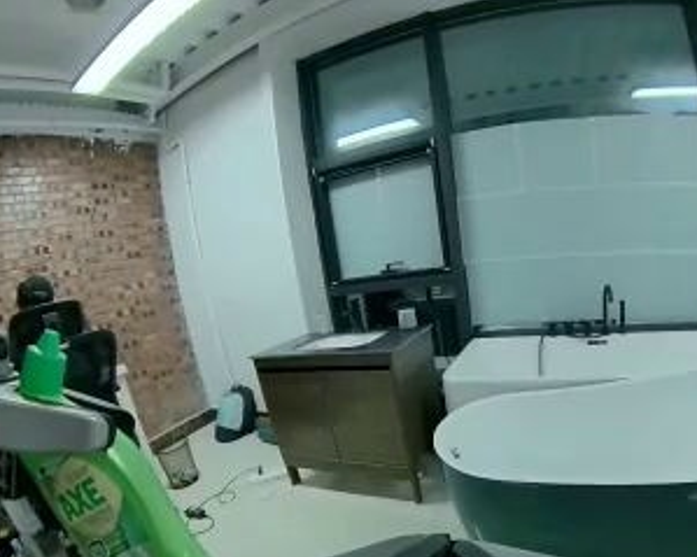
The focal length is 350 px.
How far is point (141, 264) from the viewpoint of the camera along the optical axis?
276.2cm

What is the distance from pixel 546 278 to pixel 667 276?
27.39 inches

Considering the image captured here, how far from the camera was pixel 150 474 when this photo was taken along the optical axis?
0.21 m

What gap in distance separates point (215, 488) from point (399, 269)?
1700mm

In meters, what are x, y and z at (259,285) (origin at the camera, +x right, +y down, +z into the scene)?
(-0.593, 0.038, 2.467)

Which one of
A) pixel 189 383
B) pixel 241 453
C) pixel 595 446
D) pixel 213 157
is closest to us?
pixel 595 446

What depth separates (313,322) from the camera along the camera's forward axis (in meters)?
2.35

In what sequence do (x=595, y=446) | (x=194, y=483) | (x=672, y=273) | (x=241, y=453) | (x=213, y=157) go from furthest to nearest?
1. (x=213, y=157)
2. (x=241, y=453)
3. (x=194, y=483)
4. (x=672, y=273)
5. (x=595, y=446)

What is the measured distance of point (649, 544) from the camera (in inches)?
17.27

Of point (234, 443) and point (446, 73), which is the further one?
point (234, 443)

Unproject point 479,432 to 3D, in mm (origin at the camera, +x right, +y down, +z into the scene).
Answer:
(435, 526, 1072)

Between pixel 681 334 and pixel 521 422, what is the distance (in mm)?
1129

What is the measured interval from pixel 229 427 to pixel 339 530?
58.27 inches

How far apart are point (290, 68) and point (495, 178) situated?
62.24 inches

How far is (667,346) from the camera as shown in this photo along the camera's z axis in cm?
126.9

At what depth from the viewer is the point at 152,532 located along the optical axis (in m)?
0.20

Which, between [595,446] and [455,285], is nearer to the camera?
[595,446]

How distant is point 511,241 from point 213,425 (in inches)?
106.01

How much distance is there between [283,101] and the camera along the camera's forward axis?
92.32 inches

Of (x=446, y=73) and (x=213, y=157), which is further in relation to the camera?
(x=213, y=157)

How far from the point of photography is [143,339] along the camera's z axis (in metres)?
2.67

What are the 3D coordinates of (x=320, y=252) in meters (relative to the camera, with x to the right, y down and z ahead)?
(-0.190, -0.174, 2.498)

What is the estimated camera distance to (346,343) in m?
1.58
